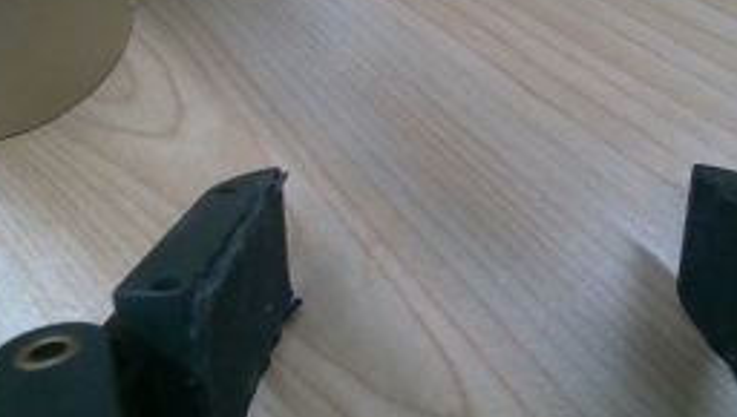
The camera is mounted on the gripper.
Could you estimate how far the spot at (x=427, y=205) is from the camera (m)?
Roughly 0.114 meters.

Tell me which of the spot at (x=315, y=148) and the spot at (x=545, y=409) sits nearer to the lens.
The nearer one is the spot at (x=545, y=409).

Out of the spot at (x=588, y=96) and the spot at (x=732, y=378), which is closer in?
The spot at (x=732, y=378) is closer to the camera.

